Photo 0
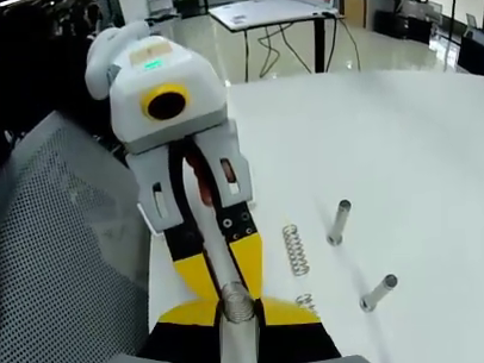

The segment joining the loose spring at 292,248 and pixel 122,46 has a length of 23.3 cm.
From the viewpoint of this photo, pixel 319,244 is 24.9 cm away.
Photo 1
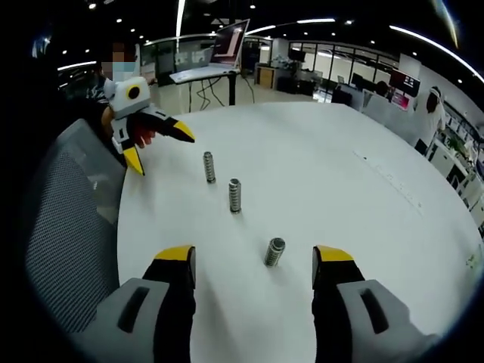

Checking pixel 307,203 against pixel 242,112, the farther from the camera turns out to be pixel 242,112.
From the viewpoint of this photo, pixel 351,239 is 19.4 cm away.
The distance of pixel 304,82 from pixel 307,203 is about 502.4 cm.
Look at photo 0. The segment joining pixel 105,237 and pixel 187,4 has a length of 533.7 cm.
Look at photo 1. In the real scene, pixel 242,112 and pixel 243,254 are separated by 52.5 cm, point to point.
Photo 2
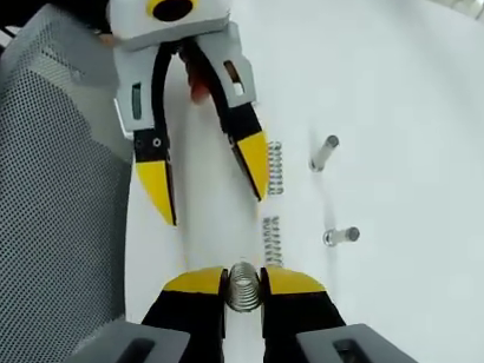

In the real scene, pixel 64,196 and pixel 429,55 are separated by 56.7 cm, point to point.
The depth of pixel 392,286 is 21.2 cm.
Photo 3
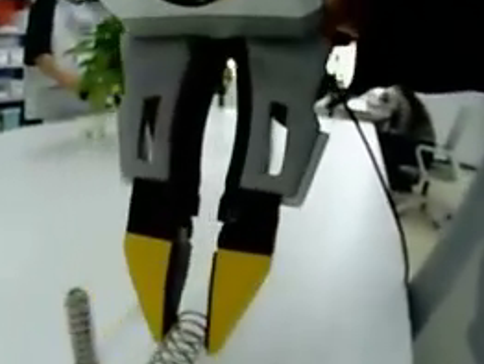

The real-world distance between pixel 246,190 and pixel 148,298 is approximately 5.8 cm.
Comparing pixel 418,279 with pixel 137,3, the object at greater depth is pixel 418,279.
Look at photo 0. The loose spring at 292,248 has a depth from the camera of 25.1 cm.
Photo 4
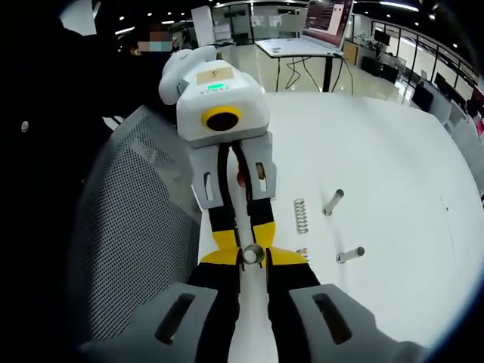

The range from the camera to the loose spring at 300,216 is 23.0 cm.
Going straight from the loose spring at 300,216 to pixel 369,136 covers 29.6 cm.
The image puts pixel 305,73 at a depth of 231.1 cm.
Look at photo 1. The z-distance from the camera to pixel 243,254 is 18.5 cm.
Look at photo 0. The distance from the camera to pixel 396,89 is 48.0 cm.
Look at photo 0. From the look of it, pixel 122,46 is 12.8 cm from the camera.
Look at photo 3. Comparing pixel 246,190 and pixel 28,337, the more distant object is pixel 28,337.
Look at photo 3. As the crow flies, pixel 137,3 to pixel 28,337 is 23.3 cm.
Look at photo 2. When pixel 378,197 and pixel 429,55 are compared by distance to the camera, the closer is pixel 378,197.
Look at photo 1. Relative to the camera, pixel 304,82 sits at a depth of 396.1 cm.
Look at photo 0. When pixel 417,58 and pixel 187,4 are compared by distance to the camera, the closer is pixel 417,58.
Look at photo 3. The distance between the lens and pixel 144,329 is 25.9 cm.
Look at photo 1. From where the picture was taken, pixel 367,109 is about 84.4 cm away.
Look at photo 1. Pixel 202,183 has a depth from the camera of 27.9 cm.
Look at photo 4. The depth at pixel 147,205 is 19.3 cm.
